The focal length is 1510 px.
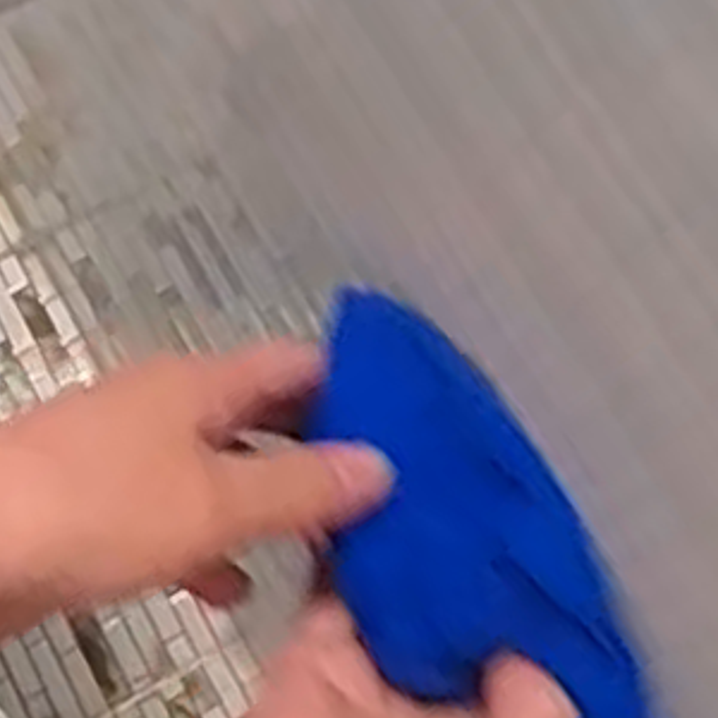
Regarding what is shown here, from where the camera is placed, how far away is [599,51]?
0.307m

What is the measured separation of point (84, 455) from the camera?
0.323 meters

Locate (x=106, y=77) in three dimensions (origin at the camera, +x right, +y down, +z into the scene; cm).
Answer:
(-18.5, -20.6, 108.4)

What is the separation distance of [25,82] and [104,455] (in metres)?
0.812

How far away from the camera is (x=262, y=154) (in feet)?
3.550

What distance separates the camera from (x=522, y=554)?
383 millimetres

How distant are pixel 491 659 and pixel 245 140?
0.740 metres

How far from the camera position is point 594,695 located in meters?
0.383

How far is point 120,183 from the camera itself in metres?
1.074

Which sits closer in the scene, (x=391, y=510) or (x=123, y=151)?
(x=391, y=510)

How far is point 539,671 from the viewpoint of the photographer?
0.385 m

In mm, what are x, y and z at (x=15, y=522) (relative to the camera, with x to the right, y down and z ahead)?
(-71, 34, 314)

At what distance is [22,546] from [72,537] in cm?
1.1

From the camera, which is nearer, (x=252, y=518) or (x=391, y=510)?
(x=252, y=518)

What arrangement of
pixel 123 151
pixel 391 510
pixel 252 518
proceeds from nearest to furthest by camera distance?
pixel 252 518, pixel 391 510, pixel 123 151

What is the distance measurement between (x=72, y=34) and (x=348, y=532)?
785 millimetres

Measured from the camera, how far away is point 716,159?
0.294m

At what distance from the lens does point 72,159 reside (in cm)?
107.5

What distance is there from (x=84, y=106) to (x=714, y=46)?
0.858 metres

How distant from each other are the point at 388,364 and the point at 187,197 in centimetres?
69.4

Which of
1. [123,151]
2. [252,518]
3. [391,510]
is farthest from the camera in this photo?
[123,151]

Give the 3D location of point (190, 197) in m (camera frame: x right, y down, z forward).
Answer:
(-0.121, -0.116, 1.076)
